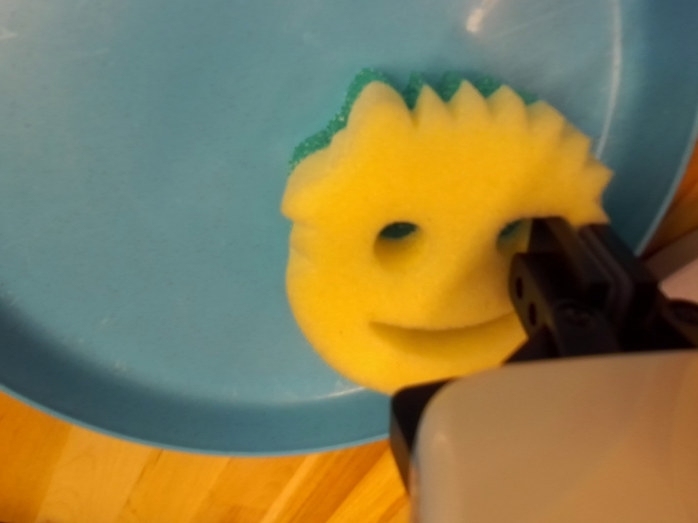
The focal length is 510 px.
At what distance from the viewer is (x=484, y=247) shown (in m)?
0.148

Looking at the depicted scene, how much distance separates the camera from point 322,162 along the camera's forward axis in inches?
5.37

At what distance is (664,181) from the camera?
0.163 metres

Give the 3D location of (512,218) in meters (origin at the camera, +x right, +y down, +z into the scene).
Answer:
(0.046, -0.012, 0.144)

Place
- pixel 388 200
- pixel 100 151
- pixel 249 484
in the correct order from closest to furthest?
1. pixel 388 200
2. pixel 100 151
3. pixel 249 484

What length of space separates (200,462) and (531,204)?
0.651 ft

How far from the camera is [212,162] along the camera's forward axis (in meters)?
0.165

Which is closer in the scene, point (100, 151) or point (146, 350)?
point (100, 151)

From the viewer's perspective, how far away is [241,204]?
6.87 inches

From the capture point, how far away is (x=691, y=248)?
0.191 m

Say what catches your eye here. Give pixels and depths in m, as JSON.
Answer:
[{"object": "yellow sponge", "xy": [449, 179], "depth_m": 0.137}, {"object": "blue plate", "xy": [138, 193], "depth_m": 0.168}]

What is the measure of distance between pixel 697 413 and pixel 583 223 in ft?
0.275

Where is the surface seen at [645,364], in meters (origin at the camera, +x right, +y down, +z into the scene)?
(0.045, 0.016, 0.077)

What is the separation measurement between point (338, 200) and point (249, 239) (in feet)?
0.186

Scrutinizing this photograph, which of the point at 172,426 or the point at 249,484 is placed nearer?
the point at 172,426

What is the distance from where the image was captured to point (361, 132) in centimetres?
13.0

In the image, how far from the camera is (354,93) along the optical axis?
0.147 meters

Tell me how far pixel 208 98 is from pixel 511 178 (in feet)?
0.300
